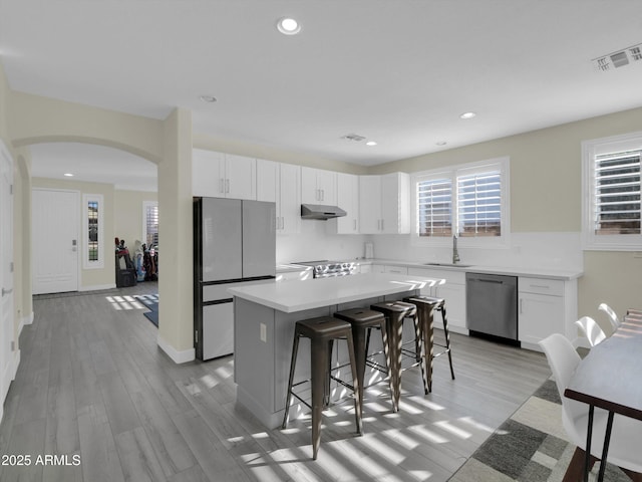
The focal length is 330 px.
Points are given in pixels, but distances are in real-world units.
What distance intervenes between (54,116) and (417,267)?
4.57 meters

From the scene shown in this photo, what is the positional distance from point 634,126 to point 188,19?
442cm

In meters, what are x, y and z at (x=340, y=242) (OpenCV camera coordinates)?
(0.36, 0.03, 6.08)

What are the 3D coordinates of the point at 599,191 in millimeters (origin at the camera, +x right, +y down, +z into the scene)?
(3172, -566, 3809)

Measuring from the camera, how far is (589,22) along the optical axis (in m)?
2.10

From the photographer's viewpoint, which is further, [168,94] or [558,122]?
[558,122]

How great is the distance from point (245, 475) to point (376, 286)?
164 centimetres

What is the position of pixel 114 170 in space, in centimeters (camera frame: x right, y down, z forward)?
(-400, -137, 649)

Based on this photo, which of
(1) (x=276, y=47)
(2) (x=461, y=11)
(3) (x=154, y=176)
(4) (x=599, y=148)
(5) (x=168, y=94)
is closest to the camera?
(2) (x=461, y=11)

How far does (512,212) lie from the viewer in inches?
177

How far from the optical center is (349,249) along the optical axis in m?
6.22

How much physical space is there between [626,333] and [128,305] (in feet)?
23.1

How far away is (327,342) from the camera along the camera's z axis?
2.31 metres

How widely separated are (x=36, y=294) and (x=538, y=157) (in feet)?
31.8

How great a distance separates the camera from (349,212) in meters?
5.76

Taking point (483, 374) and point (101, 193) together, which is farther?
point (101, 193)

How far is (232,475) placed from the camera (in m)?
1.90

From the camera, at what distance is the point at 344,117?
3.82 meters

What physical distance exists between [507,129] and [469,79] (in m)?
1.67

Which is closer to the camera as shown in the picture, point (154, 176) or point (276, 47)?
point (276, 47)

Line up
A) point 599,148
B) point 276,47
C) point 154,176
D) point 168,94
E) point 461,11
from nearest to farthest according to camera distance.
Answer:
1. point 461,11
2. point 276,47
3. point 168,94
4. point 599,148
5. point 154,176

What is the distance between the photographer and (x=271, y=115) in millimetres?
3734

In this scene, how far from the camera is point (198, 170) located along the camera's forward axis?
393cm
